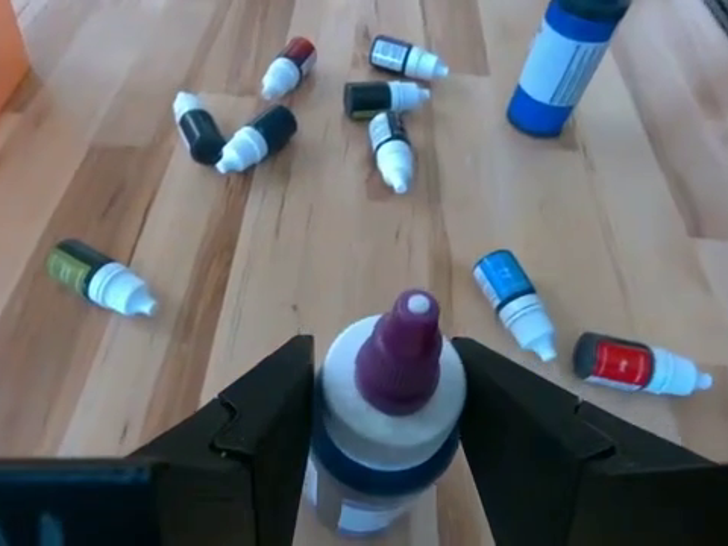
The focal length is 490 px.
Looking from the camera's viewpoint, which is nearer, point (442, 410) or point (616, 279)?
point (442, 410)

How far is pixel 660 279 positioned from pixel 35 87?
348 millimetres

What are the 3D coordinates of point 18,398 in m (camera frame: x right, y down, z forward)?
(-0.128, 0.046, 0.175)

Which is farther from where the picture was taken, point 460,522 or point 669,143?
point 669,143

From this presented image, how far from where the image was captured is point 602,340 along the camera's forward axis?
19.5cm

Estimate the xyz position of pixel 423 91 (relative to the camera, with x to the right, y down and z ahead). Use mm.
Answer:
(34, -104, 283)

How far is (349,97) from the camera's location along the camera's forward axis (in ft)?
0.895

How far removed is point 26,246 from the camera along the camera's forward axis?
212 mm

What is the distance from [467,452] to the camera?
0.317 feet

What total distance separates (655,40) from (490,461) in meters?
0.395

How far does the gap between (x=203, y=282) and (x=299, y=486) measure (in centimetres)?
13.9

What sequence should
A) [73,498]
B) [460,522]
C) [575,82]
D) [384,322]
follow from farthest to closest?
[575,82]
[460,522]
[384,322]
[73,498]

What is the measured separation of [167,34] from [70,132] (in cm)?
10.3

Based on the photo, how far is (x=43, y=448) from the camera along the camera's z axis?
0.546ft

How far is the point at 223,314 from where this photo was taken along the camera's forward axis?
0.203m

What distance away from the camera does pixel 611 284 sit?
23.3cm

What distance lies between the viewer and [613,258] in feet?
0.792
